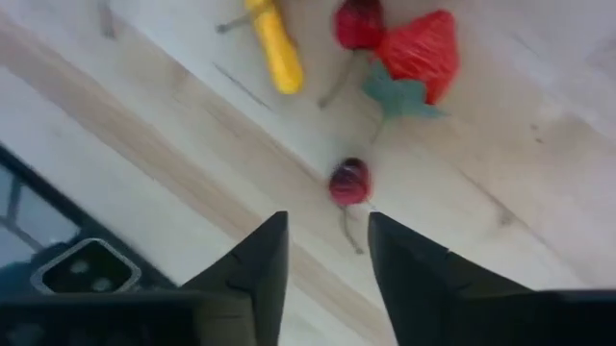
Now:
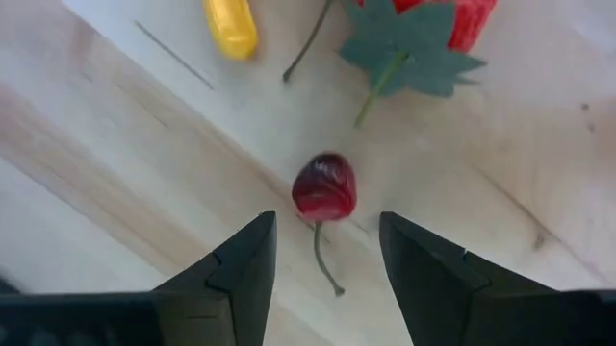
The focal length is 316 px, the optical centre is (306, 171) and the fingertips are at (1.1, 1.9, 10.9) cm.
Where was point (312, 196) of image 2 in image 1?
[340, 188]
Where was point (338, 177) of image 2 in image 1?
[358, 176]
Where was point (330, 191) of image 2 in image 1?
[352, 185]
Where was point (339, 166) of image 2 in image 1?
[360, 167]
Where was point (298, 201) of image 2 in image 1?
[331, 190]
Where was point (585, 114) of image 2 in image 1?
[535, 132]
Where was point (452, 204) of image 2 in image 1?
[440, 193]
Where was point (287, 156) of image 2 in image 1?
[323, 157]
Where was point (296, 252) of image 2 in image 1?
[329, 223]
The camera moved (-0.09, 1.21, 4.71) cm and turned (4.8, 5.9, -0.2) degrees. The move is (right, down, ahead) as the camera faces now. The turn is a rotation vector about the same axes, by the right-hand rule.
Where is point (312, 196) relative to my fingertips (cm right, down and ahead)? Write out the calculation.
Same point in image 1: (340, 188)
Lens distortion: small
With the camera's turn undone = (340, 188) rotated by (-4.8, -5.9, 0.2) degrees = (307, 215)
Parallax in y = 215 - 196 = 19 px
Pixels from centre = 215 - 171 = 44 px
Depth = (focal length * move down - pixels from centre * move ahead) / parallax = (316 * 1.21 - 44 * 4.71) / 19 = (382.36 - 207.24) / 19 = 175.12 / 19 = 9.2 cm
Right of the camera = (x - centre x) * depth / focal length = (312 - 306) * 9.2 / 316 = 0.2 cm
Down from the camera = (y - centre y) * depth / focal length = (196 - 171) * 9.2 / 316 = 0.7 cm
Offset = (right, down, depth) - fingertips = (0.2, 0.7, 9.2) - (1.1, 1.9, 10.9) = (-0.9, -1.2, -1.7) cm
Between the fingers? maybe
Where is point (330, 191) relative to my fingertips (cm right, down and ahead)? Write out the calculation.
Same point in image 1: (352, 185)
Lens distortion: small
With the camera's turn undone = (352, 185) rotated by (-4.8, -5.9, 0.2) degrees = (319, 212)
Parallax in y = 212 - 191 = 21 px
Pixels from centre = 212 - 171 = 41 px
Depth = (focal length * move down - pixels from centre * move ahead) / parallax = (316 * 1.21 - 41 * 4.71) / 21 = (382.36 - 193.11) / 21 = 189.25 / 21 = 9.0 cm
Right of the camera = (x - centre x) * depth / focal length = (330 - 306) * 9.0 / 316 = 0.7 cm
Down from the camera = (y - centre y) * depth / focal length = (191 - 171) * 9.0 / 316 = 0.6 cm
Offset = (right, down, depth) - fingertips = (0.7, 0.6, 9.0) - (1.1, 1.9, 10.9) = (-0.4, -1.3, -1.9) cm
Between the fingers? no
